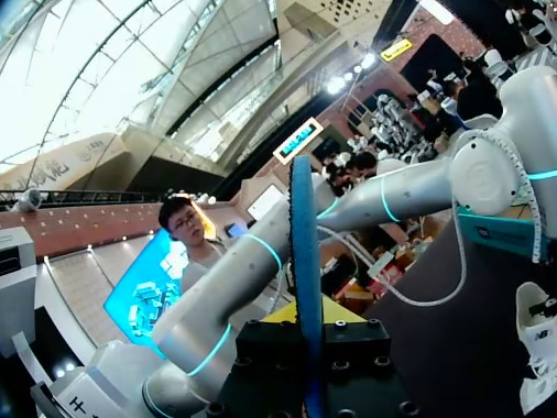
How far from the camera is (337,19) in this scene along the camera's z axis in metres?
4.58

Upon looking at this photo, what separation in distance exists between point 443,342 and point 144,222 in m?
4.28

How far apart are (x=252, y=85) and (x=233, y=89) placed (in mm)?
605

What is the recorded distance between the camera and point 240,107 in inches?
246.79

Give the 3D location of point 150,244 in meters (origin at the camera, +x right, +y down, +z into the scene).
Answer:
(-0.919, 0.242, 1.454)

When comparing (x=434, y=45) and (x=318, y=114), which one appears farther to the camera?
(x=318, y=114)

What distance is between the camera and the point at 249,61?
5.13 m

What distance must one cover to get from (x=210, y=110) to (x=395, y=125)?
15.093ft

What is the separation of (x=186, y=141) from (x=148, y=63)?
2.69m

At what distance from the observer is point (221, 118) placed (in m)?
6.13

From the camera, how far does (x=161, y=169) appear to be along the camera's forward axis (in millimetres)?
5304

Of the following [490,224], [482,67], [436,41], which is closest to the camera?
[490,224]

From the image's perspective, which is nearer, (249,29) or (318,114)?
(249,29)

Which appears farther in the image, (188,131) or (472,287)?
(188,131)

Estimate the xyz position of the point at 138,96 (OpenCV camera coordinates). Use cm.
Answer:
(-311.4, -237.5, 388.6)

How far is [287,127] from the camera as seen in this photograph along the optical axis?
7220 millimetres

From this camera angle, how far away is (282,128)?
7.26 meters

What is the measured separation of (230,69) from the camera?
510.8 centimetres

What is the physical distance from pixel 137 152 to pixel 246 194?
3.78m

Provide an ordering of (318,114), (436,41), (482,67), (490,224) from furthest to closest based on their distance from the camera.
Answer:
1. (318,114)
2. (436,41)
3. (482,67)
4. (490,224)

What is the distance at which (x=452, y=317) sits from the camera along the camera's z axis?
449mm

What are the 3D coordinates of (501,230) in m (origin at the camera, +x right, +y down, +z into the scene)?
(0.568, 0.054, 0.388)

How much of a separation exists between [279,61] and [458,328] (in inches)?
279.90
